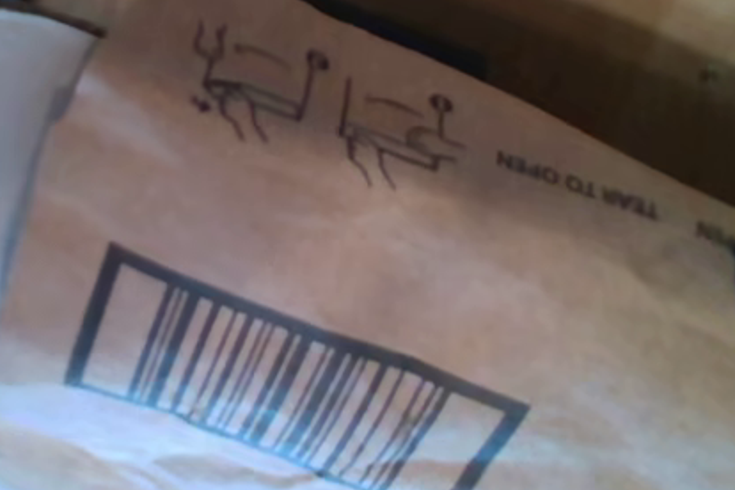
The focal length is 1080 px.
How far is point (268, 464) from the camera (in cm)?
20.6
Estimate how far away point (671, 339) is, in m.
0.175
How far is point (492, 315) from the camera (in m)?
0.176
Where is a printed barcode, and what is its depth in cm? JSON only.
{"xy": [290, 380], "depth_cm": 18.8}
